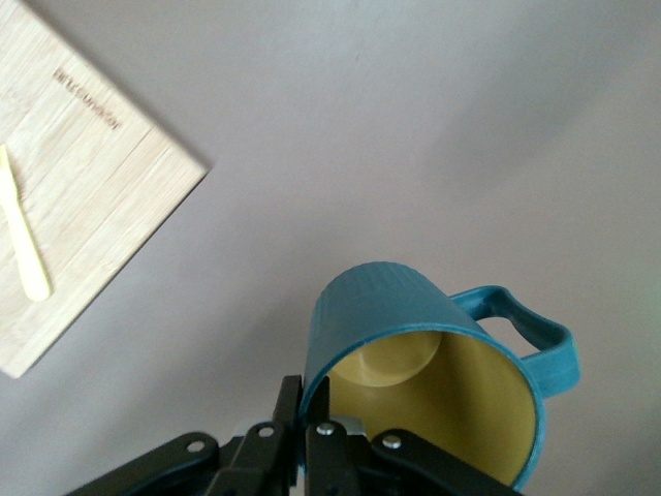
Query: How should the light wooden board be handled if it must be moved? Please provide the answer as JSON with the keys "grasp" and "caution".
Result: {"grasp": "Hold the board firmly by its edges", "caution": "Keep it level so that the utensil resting on it does not slide off"}
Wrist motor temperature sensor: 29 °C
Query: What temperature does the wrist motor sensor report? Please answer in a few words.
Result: It reports 29 °C.
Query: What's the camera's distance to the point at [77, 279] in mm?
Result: 417
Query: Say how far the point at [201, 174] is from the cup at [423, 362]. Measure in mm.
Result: 286
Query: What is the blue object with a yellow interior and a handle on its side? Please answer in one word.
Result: Mug
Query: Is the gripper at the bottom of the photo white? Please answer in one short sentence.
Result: No, the gripper is black.
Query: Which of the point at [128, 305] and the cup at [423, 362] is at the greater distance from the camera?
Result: point at [128, 305]
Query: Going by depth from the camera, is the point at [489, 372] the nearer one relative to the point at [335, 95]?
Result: yes
